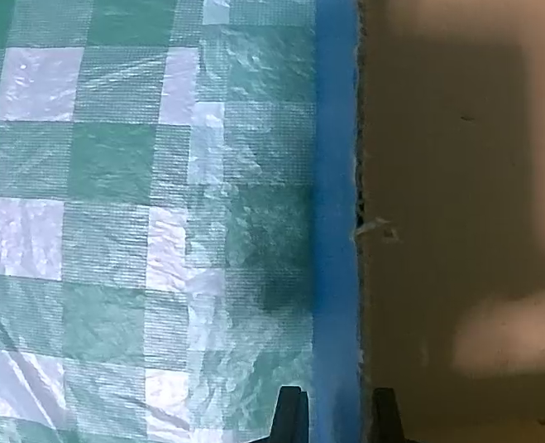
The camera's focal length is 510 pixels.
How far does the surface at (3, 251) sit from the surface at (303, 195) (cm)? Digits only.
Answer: 11.8
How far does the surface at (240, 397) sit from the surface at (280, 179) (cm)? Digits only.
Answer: 8.1
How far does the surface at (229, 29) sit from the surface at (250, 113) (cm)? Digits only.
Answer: 3.4
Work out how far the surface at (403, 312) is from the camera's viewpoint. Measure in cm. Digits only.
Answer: 17.8
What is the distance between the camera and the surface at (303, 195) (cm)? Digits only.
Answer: 17.9
